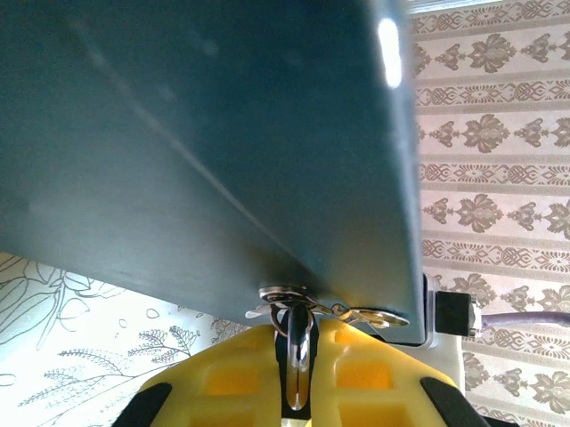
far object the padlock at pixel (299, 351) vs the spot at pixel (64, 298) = the spot at pixel (64, 298)
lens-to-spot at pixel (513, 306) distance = 58.5 cm
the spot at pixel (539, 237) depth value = 57.3 cm
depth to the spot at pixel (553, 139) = 56.8 cm
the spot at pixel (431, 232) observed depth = 63.9 cm
